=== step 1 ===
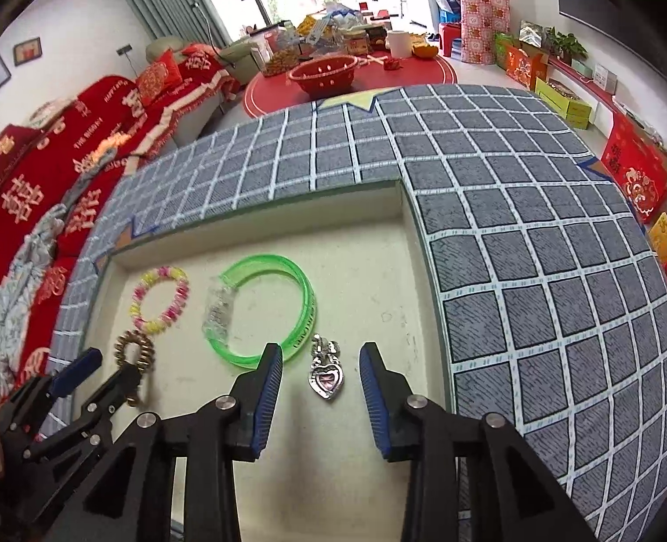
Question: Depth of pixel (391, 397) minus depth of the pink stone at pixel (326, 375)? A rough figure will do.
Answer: -6 centimeters.

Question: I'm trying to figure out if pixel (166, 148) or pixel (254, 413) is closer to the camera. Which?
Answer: It's pixel (254, 413).

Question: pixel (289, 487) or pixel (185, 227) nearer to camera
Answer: I'd say pixel (289, 487).

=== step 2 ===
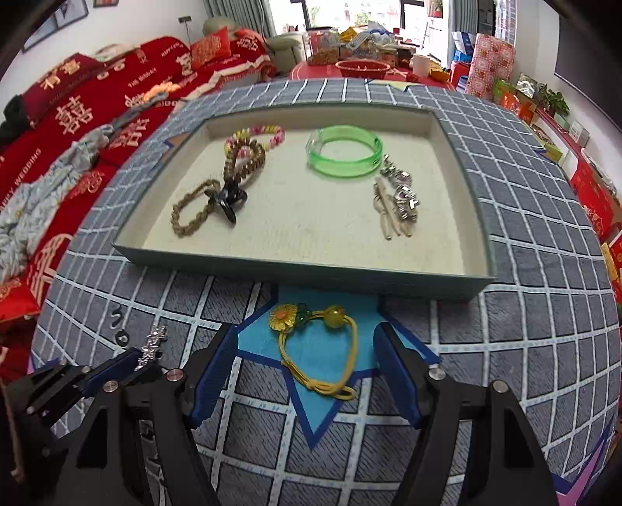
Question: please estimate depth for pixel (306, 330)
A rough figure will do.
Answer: It's about 14 centimeters away.

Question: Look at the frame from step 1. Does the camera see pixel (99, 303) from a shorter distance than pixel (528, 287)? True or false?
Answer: false

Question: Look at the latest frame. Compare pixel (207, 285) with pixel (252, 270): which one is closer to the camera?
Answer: It looks like pixel (252, 270) is nearer.

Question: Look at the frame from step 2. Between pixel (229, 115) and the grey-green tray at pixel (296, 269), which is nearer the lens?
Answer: Should be the grey-green tray at pixel (296, 269).

